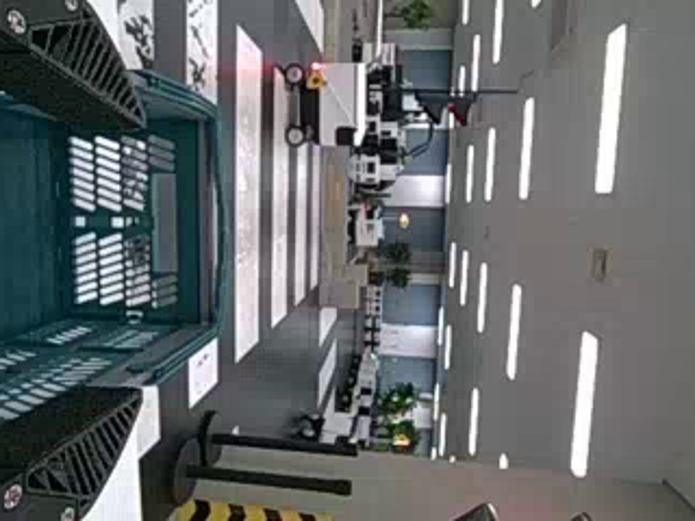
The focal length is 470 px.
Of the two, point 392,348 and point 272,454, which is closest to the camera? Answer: Point 272,454.
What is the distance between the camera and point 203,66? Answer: About 2.44 m.
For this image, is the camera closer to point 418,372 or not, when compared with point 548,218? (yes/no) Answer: No.
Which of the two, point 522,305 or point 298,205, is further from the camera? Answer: Point 522,305.
